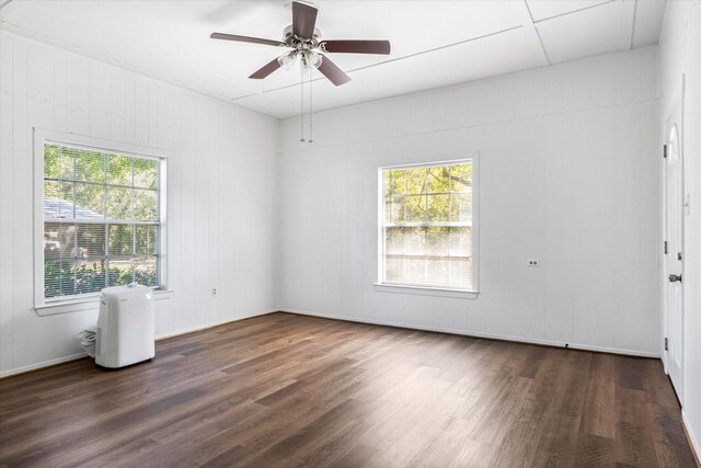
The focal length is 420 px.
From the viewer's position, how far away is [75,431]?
268 cm

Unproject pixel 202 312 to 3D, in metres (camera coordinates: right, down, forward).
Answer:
(-1.94, 1.03, 5.51)

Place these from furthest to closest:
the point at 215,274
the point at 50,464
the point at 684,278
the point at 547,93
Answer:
the point at 215,274
the point at 547,93
the point at 684,278
the point at 50,464

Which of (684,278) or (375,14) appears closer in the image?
(684,278)

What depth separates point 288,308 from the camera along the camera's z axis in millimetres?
6621

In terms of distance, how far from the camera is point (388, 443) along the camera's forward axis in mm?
2508

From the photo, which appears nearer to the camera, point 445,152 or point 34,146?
point 34,146

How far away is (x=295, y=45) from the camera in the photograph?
3490 mm

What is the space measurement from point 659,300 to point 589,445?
2.29 m

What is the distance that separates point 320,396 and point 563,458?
168 centimetres

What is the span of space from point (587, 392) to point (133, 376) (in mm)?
3768

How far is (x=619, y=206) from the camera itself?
424 centimetres

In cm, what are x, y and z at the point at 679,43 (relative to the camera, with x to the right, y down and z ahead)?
(227, -131, 291)

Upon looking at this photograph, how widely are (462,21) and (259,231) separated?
4.04 metres

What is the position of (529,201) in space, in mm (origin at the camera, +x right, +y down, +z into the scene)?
(1996, -366, 4703)

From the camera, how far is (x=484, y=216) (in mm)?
4980

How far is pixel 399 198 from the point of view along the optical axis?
18.7 feet

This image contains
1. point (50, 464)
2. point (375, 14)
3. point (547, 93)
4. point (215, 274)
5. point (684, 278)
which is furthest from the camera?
point (215, 274)

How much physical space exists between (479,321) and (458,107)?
259 cm

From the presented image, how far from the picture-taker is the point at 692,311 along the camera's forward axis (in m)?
2.44

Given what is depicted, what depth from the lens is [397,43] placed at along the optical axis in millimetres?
4039

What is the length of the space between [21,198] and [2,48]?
1.32 meters

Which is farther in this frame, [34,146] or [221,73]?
[221,73]
